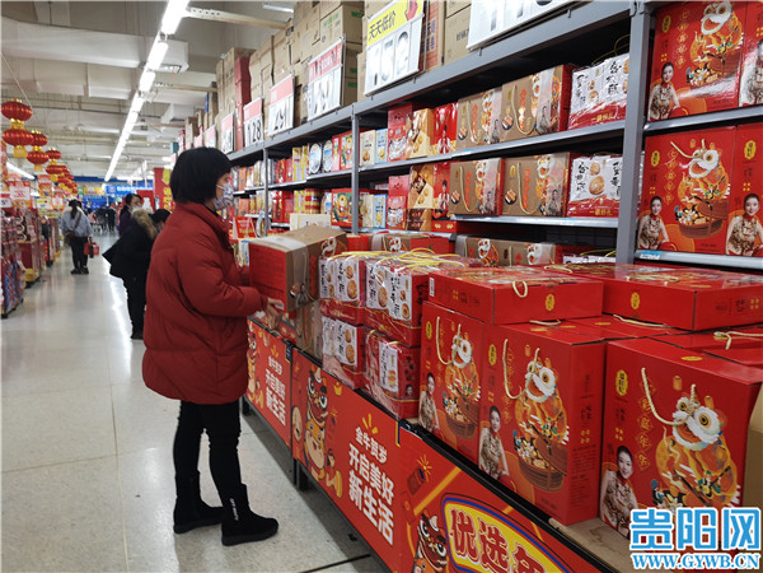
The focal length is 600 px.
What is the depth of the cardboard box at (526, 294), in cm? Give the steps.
Endpoints: (428, 294), (602, 294)
Actual size ≈ 51.5 cm
Apparent size = 602 - 428 = 174 px
Distance = focal length × actual size / apparent size = 600 × 51.5 / 174 = 177.6 cm
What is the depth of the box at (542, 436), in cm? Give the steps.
Endpoints: (558, 324), (549, 515)
Actual size ≈ 47.2 cm
Apparent size = √((558 - 549)² + (515 - 324)²) = 191 px
Distance = focal length × actual size / apparent size = 600 × 47.2 / 191 = 148.3 cm
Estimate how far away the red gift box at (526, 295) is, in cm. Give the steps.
Endpoints: (427, 295), (602, 295)
Actual size ≈ 51.5 cm
Apparent size = 602 - 427 = 175 px
Distance = focal length × actual size / apparent size = 600 × 51.5 / 175 = 176.6 cm
